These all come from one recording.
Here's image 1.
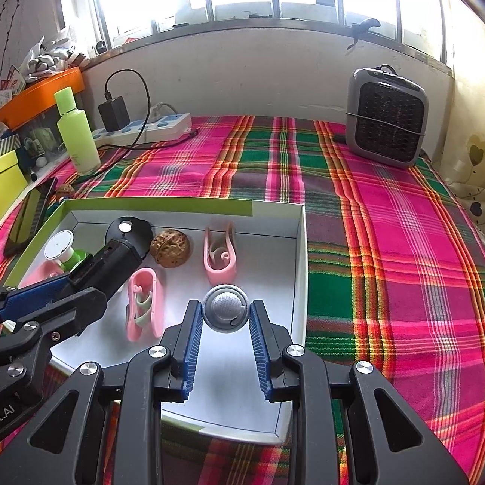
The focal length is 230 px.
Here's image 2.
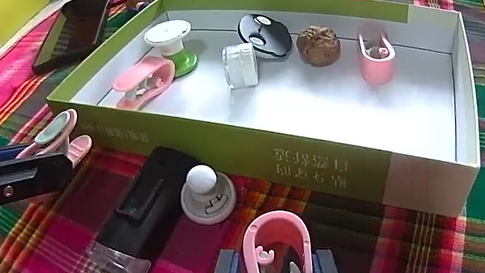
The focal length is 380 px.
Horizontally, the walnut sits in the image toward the right.
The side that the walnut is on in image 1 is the left.
